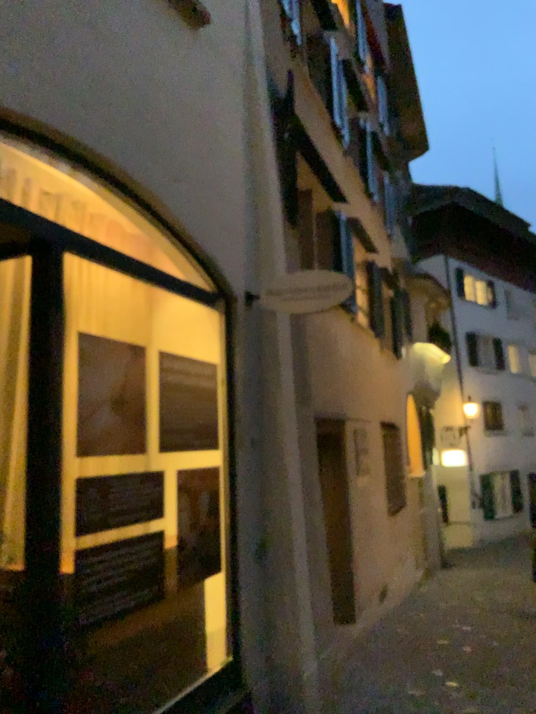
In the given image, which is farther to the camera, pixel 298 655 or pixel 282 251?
pixel 282 251

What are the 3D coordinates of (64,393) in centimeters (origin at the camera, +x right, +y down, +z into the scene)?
(-80, 17, 238)

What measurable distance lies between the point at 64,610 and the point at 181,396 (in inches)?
50.4

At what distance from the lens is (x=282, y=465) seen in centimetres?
403

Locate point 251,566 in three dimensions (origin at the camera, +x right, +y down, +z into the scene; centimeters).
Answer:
(-10, 136, 375)

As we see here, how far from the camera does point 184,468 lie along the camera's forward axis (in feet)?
10.3

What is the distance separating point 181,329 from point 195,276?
1.98 feet

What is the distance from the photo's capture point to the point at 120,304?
3793 mm

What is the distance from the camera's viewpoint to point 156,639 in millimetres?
2861

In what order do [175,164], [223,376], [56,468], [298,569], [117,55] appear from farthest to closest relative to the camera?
[298,569], [223,376], [175,164], [117,55], [56,468]

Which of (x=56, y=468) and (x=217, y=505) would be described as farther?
(x=217, y=505)

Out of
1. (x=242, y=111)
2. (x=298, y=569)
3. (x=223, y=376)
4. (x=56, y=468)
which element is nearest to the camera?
(x=56, y=468)

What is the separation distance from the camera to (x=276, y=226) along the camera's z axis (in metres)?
4.33

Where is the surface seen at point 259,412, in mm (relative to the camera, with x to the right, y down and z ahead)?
(-47, 416, 3938)

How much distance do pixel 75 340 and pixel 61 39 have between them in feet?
4.09

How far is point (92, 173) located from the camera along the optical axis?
267 cm

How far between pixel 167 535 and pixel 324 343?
2.33 metres

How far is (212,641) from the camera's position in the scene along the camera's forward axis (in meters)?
3.37

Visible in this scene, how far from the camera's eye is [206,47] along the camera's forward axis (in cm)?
380

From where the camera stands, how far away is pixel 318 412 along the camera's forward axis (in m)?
4.59

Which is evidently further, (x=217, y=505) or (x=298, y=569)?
(x=298, y=569)

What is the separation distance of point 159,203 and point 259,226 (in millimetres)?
1215

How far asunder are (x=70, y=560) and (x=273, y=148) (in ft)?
11.2
